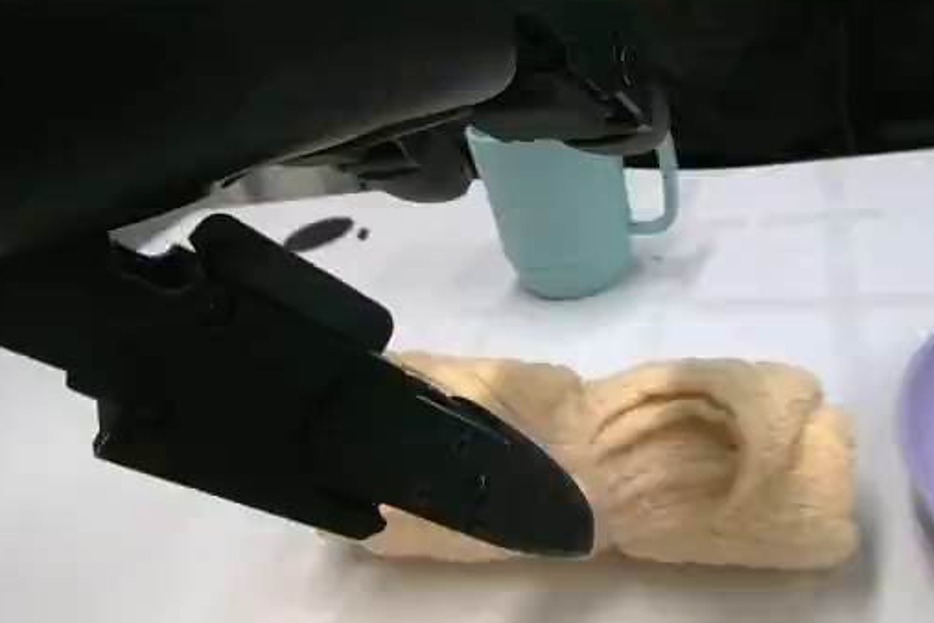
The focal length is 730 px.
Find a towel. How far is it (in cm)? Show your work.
Location: (667, 461)
Endpoints: (622, 554), (627, 369)
Size in pixels = √((627 − 622)² + (554 − 369)²) = 185 px
Actual size ≈ 5.6 cm
Depth = focal length × actual size ÷ size in pixels = 730 × 5.6 ÷ 185 = 22.1 cm
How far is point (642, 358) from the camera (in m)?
0.344
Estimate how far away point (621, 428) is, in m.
0.209
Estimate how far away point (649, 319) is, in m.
0.373
